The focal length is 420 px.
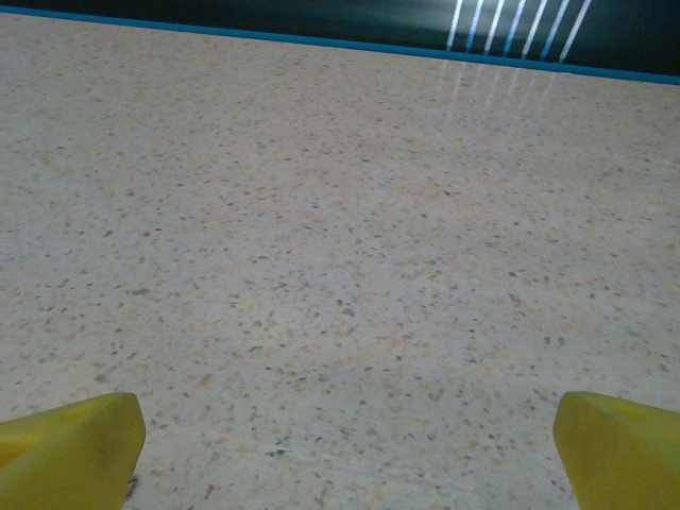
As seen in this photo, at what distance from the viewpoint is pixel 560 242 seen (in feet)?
0.77

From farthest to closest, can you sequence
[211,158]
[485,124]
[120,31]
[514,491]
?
[120,31], [485,124], [211,158], [514,491]

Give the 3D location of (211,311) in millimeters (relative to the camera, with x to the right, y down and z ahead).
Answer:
(-61, 25, 195)

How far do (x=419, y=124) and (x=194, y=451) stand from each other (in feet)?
0.82

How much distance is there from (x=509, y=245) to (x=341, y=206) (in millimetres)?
97

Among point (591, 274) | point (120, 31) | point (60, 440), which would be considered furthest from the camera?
point (120, 31)

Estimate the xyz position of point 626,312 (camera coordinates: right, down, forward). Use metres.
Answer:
(0.142, 0.027, 0.205)

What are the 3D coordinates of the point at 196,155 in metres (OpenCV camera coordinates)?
(-0.094, -0.067, 0.268)

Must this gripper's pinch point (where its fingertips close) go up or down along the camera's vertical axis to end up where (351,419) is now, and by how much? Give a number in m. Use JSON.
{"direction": "down", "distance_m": 0.029}

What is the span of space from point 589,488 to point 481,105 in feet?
0.99

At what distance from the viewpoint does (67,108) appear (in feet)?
0.97

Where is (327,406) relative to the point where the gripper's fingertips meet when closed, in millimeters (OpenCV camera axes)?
(-7, 25, 76)

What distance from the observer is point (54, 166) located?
10.05 inches

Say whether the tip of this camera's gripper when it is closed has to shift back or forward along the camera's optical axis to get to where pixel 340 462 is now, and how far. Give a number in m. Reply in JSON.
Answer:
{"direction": "forward", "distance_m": 0.062}

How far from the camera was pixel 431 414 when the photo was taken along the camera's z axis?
169 millimetres

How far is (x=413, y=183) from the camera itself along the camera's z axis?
260 mm

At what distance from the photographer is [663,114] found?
0.33 m

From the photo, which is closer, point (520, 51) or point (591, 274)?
point (591, 274)

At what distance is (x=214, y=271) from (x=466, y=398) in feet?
0.44

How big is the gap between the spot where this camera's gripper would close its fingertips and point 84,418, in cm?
5.2

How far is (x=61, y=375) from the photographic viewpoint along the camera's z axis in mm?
172

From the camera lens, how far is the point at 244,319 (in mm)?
193

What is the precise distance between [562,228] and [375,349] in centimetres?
13.8

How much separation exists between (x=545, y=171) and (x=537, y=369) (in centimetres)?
14.9

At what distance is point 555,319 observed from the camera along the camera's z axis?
0.658 ft

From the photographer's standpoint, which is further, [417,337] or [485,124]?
[485,124]

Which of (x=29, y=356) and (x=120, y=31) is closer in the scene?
(x=29, y=356)
